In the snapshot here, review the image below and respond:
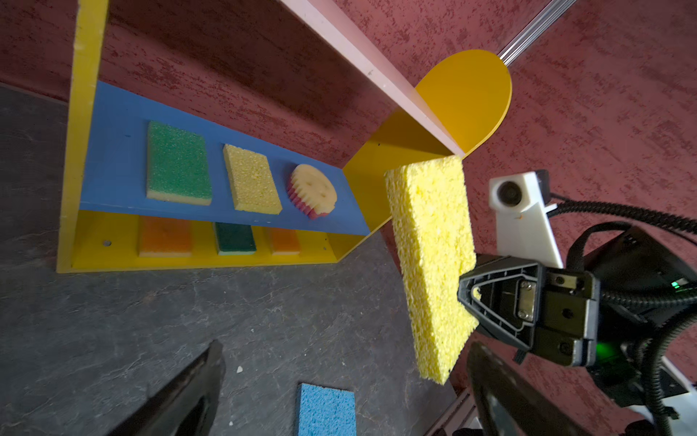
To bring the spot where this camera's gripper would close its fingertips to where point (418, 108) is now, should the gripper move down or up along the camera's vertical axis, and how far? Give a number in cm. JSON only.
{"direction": "up", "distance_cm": 18.4}

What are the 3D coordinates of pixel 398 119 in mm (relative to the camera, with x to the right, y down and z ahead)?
(125, -214, 577)

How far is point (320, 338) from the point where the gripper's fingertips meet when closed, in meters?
0.46

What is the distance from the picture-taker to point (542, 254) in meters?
0.21

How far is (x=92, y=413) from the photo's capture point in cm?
27.0

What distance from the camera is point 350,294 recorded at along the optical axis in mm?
648

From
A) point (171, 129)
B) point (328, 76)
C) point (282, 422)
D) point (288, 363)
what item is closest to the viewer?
point (171, 129)

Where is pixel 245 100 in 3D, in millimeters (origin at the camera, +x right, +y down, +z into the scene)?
(-235, -254, 573)

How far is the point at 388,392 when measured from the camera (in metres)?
0.55

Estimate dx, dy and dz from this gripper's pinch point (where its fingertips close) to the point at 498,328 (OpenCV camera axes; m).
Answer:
(0.115, 0.027, 0.089)

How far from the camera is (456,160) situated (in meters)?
0.17

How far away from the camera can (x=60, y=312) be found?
0.970ft

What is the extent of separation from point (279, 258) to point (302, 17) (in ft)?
1.43

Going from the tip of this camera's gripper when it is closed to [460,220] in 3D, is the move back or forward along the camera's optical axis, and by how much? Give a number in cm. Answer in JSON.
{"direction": "forward", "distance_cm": 7.7}

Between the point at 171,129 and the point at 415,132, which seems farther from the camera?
the point at 415,132

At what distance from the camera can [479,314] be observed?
0.586 ft

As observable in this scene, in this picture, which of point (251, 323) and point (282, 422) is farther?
point (251, 323)

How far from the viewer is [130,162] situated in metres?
0.30

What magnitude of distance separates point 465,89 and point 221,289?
0.58 metres

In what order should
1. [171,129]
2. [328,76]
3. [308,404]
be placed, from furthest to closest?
[328,76]
[308,404]
[171,129]

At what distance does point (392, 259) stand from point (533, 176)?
27.86 inches

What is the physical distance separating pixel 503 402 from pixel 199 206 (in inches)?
14.29

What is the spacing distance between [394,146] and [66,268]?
582 mm

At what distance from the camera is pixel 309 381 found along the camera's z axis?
44.7 centimetres

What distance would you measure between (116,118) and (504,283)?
1.589 feet

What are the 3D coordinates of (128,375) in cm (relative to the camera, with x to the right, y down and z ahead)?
(-27.0, 18.4, 30.4)

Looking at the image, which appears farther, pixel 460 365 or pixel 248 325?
pixel 460 365
